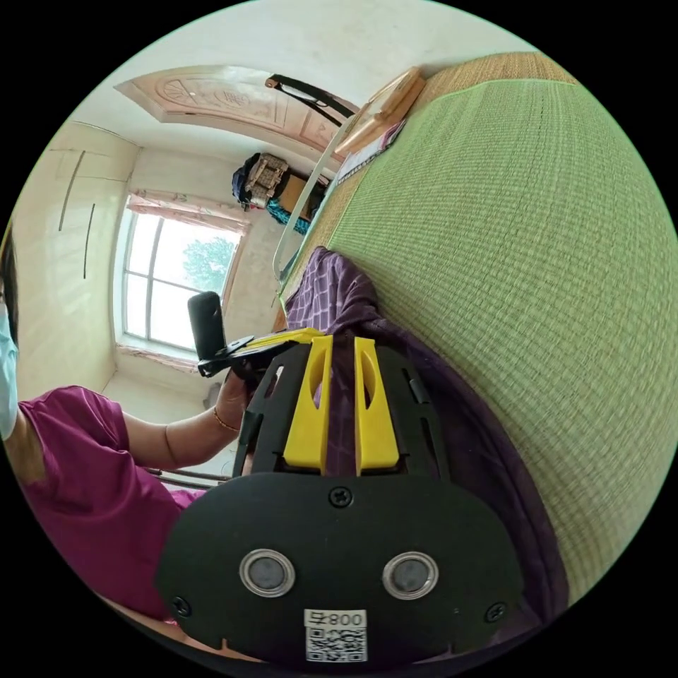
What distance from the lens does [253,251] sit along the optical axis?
4.072 metres

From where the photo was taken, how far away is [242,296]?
4.564 meters

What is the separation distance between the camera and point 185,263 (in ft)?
12.377

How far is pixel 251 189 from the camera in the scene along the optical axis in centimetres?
235.9

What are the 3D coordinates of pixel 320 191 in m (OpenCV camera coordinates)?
(-0.370, -2.645, 2.792)

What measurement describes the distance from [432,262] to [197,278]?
561.4cm

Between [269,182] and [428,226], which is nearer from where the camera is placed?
[428,226]

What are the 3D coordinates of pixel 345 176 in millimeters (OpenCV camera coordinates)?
(19, -980, 904)

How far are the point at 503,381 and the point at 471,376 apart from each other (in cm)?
4.4

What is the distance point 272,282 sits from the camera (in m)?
4.551

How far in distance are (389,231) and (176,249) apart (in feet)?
18.307

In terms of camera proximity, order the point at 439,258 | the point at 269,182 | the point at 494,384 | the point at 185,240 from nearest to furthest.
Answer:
the point at 494,384
the point at 439,258
the point at 269,182
the point at 185,240

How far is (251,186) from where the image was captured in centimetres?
230.8

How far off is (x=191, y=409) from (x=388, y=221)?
23.016 feet

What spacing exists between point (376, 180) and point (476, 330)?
27.40 inches

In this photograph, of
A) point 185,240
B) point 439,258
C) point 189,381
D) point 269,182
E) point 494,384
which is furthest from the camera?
point 189,381

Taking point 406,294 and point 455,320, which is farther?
point 406,294

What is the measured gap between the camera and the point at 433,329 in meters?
0.289

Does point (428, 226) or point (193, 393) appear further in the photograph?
point (193, 393)

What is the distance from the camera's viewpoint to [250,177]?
7.315ft

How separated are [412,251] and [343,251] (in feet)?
1.154

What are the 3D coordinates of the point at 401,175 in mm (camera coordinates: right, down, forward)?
(180, -516, 455)

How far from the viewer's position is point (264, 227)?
381.8 centimetres
